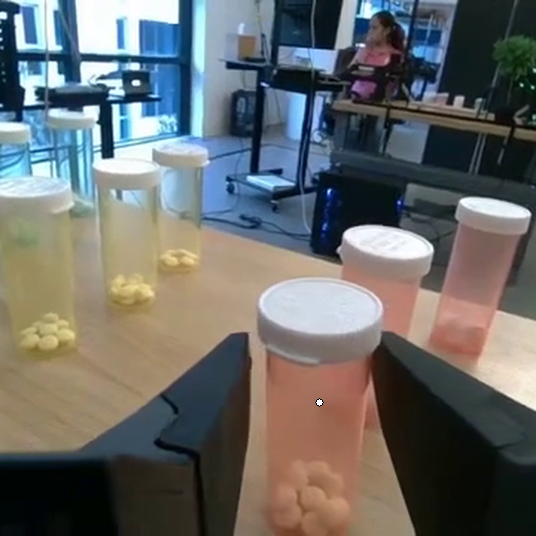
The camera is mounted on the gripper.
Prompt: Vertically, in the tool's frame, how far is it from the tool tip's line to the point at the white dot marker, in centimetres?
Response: 0.5 centimeters down.

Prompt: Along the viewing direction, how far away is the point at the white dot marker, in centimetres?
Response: Around 9.9 centimeters.

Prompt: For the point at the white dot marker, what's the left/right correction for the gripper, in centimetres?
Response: I'd say 0.1 centimeters left.

